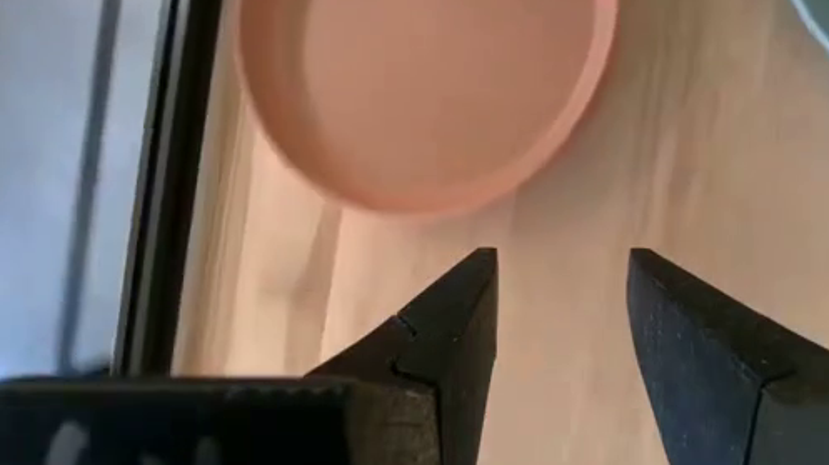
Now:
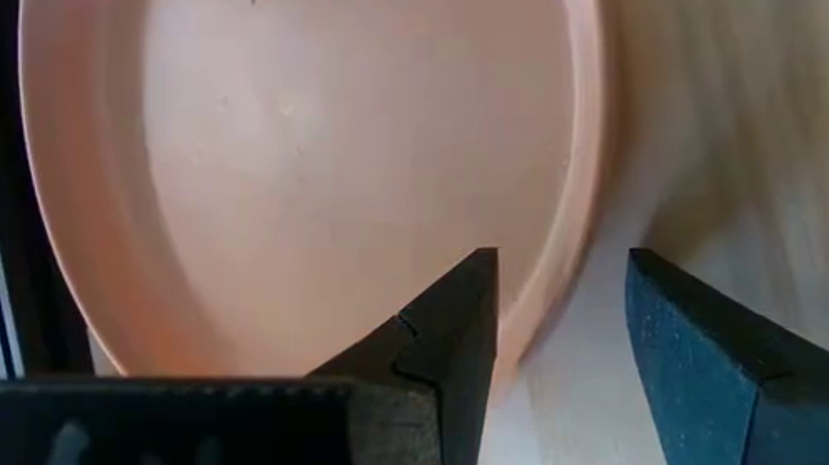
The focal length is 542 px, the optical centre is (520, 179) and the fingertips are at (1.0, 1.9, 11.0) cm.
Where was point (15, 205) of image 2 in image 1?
[197, 36]
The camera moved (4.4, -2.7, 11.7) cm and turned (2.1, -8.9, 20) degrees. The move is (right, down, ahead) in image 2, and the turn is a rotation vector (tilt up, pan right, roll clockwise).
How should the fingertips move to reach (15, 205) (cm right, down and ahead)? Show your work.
Same point in image 1: (197, 36)
Lens distortion: small
Without the rotation = (197, 36) rotated by (-2.1, 8.9, -20) degrees = (279, 162)
Disparity in x = 279 − 15 = 264 px
Pixels from centre = 279 − 520 = -241 px
Depth = (focal length × move right − pixels from centre × move ahead) ÷ disparity = (542 × 4.4 − (-241) × 11.7) ÷ 264 = (2384.8 − (-2819.7)) ÷ 264 = 5204.5 ÷ 264 = 19.7 cm
Right of the camera ≈ -18.6 cm
Down from the camera ≈ 1.0 cm
Offset = (right, down, depth) − fingertips = (-18.6, 1.0, 19.7) − (1.0, 1.9, 11.0) = (-19.6, -0.9, 8.7) cm
Would closing now pinch that exact spot? no
